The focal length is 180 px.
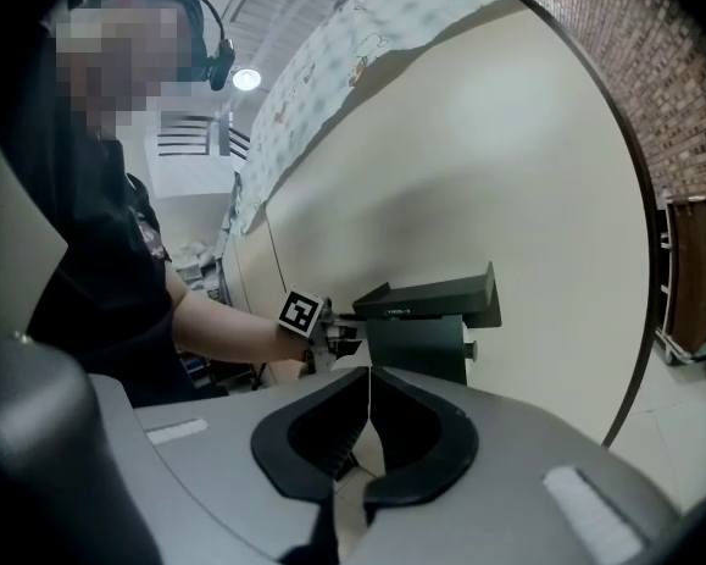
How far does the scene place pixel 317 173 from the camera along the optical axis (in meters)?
0.399

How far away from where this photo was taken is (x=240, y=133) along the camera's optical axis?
2309mm

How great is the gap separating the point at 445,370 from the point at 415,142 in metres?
0.312

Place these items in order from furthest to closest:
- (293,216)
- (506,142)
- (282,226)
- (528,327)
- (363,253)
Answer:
(282,226) > (293,216) > (363,253) > (528,327) > (506,142)

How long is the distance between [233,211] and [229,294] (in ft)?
4.050

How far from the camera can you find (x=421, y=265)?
0.278 meters

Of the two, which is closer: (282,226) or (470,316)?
(470,316)

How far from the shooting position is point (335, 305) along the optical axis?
47.0 centimetres

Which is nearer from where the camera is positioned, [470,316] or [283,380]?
[470,316]

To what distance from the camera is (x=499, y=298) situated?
0.663 ft

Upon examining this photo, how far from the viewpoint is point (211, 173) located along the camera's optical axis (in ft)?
6.494

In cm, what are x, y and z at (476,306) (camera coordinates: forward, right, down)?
(14.0, 10.7, 2.2)

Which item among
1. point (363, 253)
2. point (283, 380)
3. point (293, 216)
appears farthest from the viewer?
point (283, 380)

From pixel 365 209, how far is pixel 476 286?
0.241 meters

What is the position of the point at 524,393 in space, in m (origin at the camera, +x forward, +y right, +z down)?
(0.190, 0.261, 0.176)

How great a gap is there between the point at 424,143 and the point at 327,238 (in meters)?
0.284

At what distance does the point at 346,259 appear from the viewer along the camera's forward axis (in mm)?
396

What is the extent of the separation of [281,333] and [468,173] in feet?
1.246

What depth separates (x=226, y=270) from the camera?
1.814 meters

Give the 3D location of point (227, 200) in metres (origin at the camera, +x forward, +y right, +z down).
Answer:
(2.276, -1.828, -1.157)

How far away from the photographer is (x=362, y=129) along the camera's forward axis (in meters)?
0.283

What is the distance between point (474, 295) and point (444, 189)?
0.165m

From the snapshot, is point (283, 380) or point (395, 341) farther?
point (283, 380)
